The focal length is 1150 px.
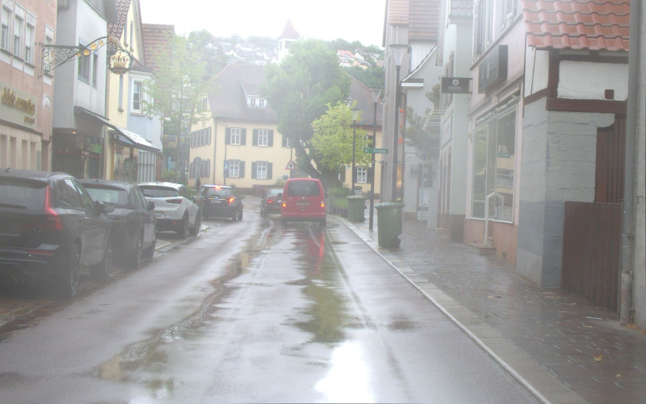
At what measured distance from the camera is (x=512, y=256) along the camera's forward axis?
22706 mm

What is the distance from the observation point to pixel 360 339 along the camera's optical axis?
11508 millimetres

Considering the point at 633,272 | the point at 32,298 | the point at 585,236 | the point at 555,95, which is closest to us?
the point at 633,272

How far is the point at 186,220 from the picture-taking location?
31.1 metres

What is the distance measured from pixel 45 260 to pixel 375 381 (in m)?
6.76

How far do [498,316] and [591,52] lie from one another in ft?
18.5

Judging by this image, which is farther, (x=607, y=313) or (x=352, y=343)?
(x=607, y=313)

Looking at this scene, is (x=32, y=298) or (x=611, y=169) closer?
(x=32, y=298)

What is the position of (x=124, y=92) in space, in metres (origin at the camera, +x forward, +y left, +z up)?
(47.17, 8.04, 4.29)

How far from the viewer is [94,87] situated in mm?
40571

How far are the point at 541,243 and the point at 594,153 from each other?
1810 mm

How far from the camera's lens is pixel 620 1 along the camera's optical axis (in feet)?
59.6

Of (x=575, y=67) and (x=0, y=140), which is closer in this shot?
(x=575, y=67)

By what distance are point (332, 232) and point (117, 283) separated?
25.5 metres

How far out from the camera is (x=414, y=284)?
1807 centimetres

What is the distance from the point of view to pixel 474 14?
33308 mm

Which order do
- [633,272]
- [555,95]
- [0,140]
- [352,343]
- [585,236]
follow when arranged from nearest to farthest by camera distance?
[352,343] → [633,272] → [585,236] → [555,95] → [0,140]

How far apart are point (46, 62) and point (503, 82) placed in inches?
653

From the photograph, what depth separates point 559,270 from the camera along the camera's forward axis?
17.3 meters

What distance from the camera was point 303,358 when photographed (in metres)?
9.89

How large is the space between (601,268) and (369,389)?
7484mm

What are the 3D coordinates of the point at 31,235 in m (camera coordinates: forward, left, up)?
(14.58, 3.66, -0.47)

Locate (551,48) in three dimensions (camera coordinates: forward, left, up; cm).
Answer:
(1708, -342, 219)
